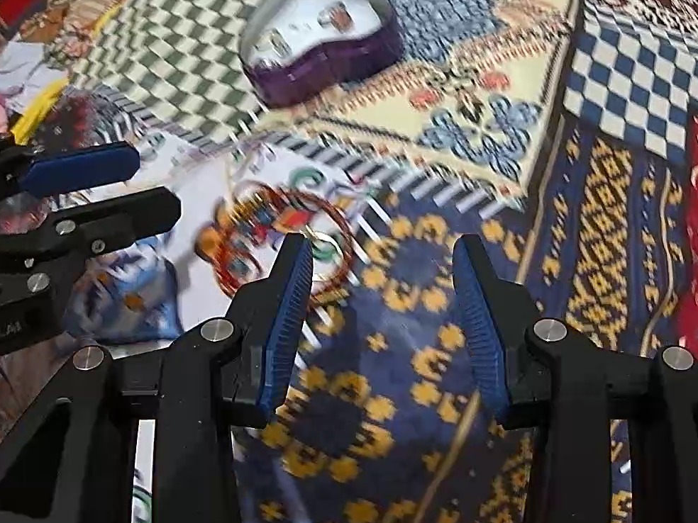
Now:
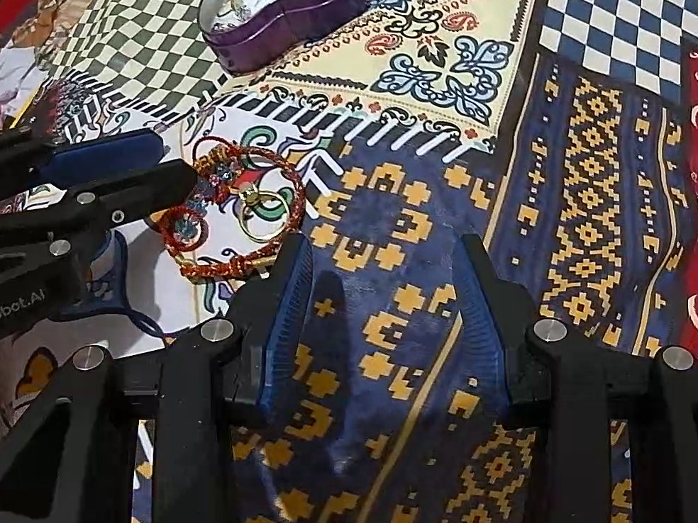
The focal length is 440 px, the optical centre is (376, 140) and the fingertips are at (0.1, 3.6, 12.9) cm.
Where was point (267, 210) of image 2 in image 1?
[319, 250]
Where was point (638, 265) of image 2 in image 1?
[640, 312]
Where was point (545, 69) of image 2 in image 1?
[568, 131]
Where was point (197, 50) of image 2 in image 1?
[232, 79]
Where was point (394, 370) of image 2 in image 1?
[442, 397]
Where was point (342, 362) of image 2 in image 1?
[396, 390]
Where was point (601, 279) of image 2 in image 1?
[609, 323]
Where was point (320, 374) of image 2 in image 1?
[377, 401]
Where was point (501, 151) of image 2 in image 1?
[529, 208]
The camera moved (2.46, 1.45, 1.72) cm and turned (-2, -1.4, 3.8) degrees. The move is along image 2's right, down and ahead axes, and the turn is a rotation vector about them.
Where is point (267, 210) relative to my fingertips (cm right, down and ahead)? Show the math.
In image 1: (319, 250)
Lens distortion: small
Corrected for the turn = (319, 250) rotated by (2, 1.4, -3.8) degrees = (337, 237)
Parallax in x = 337 - 267 = 70 px
Pixels from centre = 337 - 376 = -39 px
Depth = (focal length * move right - pixels from centre * move ahead) / parallax = (440 * 2.46 - (-39) * 1.72) / 70 = (1082.4 - (-67.08)) / 70 = 1149.48 / 70 = 16.4 cm
Right of the camera ≈ -4.2 cm
Down from the camera ≈ 2.7 cm
From the fingertips = (right, down, depth) - fingertips = (-4.2, 2.7, 16.4) - (0.1, 3.6, 12.9) = (-4.3, -0.9, 3.5) cm
Between the fingers? no
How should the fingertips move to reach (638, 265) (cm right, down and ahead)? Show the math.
In image 1: (640, 312)
Lens distortion: too large to triangulate
Depth ≈ 12.6 cm
Right of the camera ≈ 8.9 cm
Down from the camera ≈ 4.3 cm
From the fingertips = (right, down, depth) - fingertips = (8.9, 4.3, 12.6) - (0.1, 3.6, 12.9) = (8.8, 0.7, -0.3) cm
Between the fingers? no
